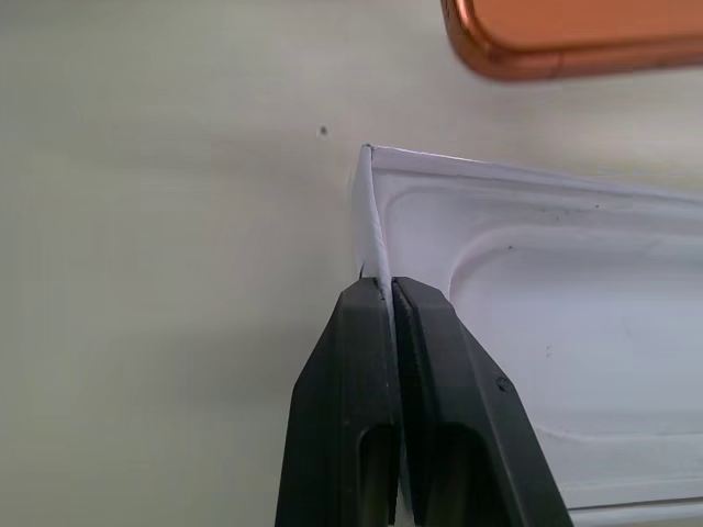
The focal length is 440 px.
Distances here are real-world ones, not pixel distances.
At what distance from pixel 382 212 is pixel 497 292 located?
3.8 cm

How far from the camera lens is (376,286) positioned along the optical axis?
0.285 feet

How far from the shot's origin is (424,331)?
0.071m

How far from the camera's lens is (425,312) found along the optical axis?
75mm

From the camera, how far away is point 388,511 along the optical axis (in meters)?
0.062

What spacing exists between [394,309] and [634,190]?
9.7 cm

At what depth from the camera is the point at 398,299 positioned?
82mm

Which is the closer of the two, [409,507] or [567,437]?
[409,507]

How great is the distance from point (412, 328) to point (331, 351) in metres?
0.014

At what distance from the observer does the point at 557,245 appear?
12.5 cm

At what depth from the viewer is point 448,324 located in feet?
0.240

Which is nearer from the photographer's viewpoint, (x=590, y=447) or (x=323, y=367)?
(x=323, y=367)

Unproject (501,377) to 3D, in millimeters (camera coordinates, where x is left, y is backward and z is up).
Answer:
(-24, -66, -17)

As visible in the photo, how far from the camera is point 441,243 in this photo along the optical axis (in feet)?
0.377

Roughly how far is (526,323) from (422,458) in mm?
67

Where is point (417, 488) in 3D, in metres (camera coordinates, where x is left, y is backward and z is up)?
(-0.011, -0.065, -0.034)

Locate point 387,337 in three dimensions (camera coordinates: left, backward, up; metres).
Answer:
(-0.007, -0.071, -0.012)

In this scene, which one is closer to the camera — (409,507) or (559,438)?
(409,507)

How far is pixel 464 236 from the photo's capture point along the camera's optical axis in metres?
0.117
